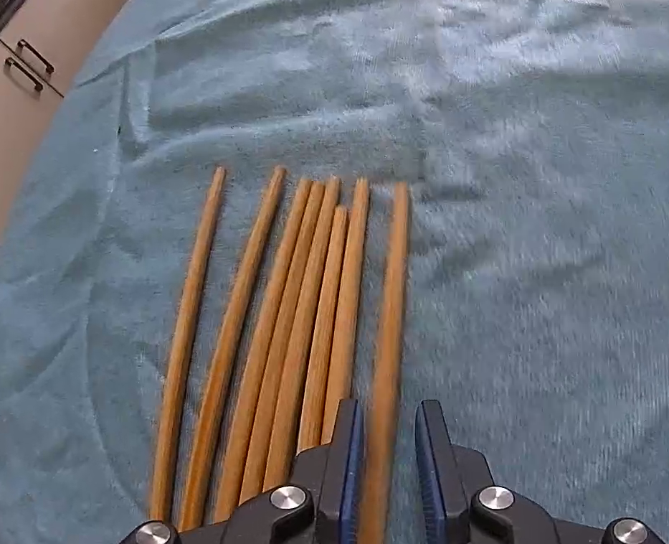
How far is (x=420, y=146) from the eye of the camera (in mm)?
158

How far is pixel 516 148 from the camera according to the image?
145mm

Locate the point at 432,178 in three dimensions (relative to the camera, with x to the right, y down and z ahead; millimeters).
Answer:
(34, -33, 151)

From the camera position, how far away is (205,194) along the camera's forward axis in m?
0.19

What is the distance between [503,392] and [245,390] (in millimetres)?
83

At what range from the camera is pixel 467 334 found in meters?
0.13

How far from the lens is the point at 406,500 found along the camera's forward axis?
11.5 cm

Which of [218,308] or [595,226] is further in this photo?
[218,308]

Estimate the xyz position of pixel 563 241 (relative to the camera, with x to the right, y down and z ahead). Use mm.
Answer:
(73, -11, 128)

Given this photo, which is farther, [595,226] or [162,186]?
[162,186]

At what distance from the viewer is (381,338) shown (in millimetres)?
135

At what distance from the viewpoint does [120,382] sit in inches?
6.60

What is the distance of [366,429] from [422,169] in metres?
0.09

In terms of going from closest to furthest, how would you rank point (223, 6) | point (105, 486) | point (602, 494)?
1. point (602, 494)
2. point (105, 486)
3. point (223, 6)

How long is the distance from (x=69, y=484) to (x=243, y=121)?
0.619ft

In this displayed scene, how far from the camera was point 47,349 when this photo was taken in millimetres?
194

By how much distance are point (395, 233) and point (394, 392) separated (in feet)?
0.17

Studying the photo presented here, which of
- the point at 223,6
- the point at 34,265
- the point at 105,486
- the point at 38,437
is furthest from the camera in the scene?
the point at 223,6

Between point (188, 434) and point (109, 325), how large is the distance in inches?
2.71

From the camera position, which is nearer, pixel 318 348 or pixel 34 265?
pixel 318 348

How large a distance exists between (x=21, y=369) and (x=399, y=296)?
212 mm

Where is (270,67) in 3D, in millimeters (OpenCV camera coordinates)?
(-35, -104, 208)

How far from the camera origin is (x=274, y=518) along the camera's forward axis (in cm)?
7.0
